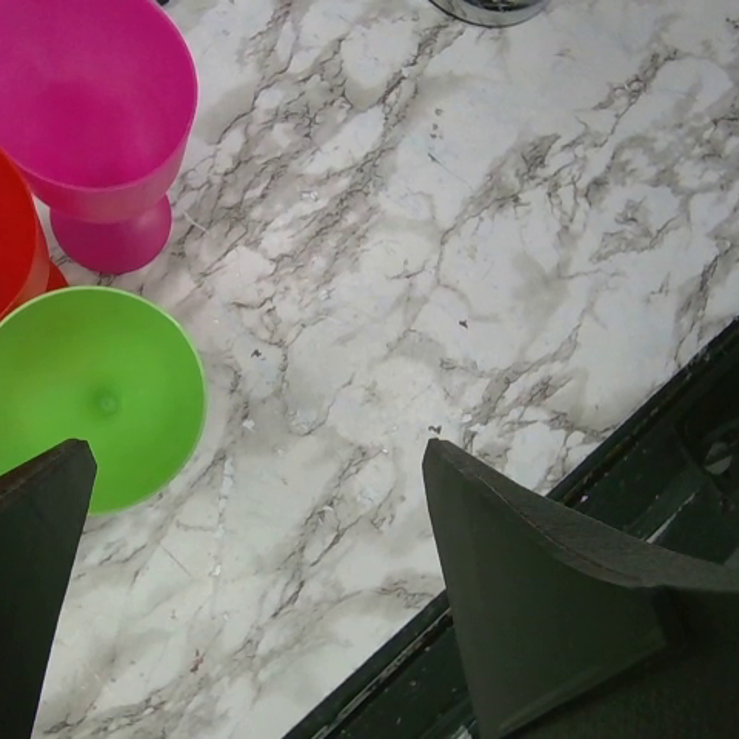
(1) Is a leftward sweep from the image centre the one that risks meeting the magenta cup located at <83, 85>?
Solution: yes
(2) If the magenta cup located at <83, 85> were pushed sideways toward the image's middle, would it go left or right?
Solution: right
